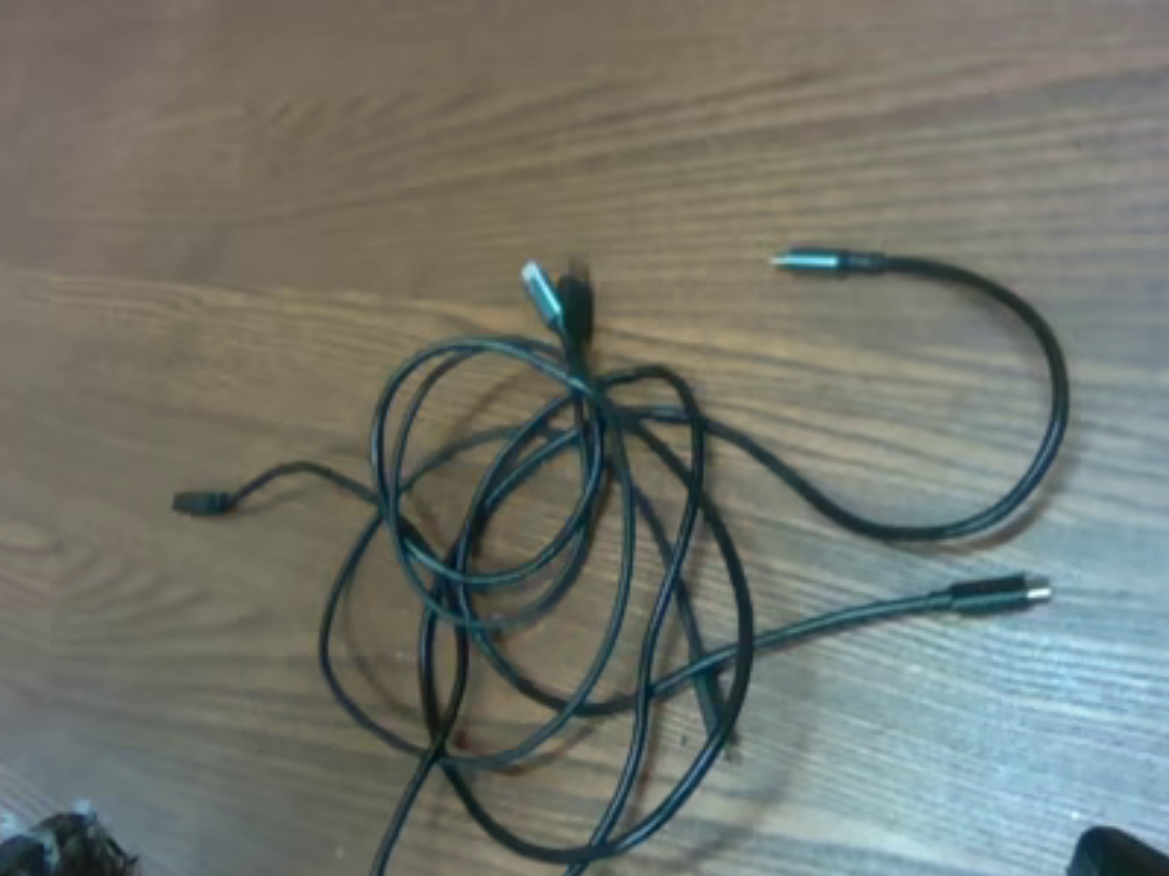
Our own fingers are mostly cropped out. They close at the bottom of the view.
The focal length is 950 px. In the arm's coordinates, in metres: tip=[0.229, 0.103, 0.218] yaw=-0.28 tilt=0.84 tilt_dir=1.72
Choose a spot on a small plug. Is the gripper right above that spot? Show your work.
Small plug: at (197, 502)
Spot straight below the gripper: (923, 845)
Gap right in the picture ≈ -0.337 m
Gap up in the picture ≈ 0.160 m
Picture right, in the arm's axes = (cos(yaw), sin(yaw)) = (cos(-0.28), sin(-0.28)) = (0.961, -0.276)
Picture up, in the arm's axes = (-sin(yaw), cos(yaw)) = (0.276, 0.961)
Move = gap right × picture right + gap up × picture up = -0.337 × (0.961, -0.276) + 0.160 × (0.276, 0.961) = (-0.280, 0.247) m
Goal = tip + move = (0.229, 0.103) + (-0.280, 0.247) = (-0.051, 0.350) m
Length of the move = √((-0.280)² + 0.247²) = 0.373 m
Lined up (within 0.02 m)? 0.373 ≥ 0.02, so no
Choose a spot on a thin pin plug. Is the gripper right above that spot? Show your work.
Thin pin plug: at (810, 262)
Spot straight below the gripper: (923, 845)
Gap right in the picture ≈ -0.022 m
Gap up in the picture ≈ 0.212 m
Picture right, in the arm's axes = (cos(yaw), sin(yaw)) = (cos(-0.28), sin(-0.28)) = (0.961, -0.276)
Picture up, in the arm's axes = (-sin(yaw), cos(yaw)) = (0.276, 0.961)
Move = gap right × picture right + gap up × picture up = -0.022 × (0.961, -0.276) + 0.212 × (0.276, 0.961) = (0.037, 0.210) m
Goal = tip + move = (0.229, 0.103) + (0.037, 0.210) = (0.266, 0.313) m
Length of the move = √(0.037² + 0.210²) = 0.213 m
Lined up (within 0.02 m)? 0.213 ≥ 0.02, so no
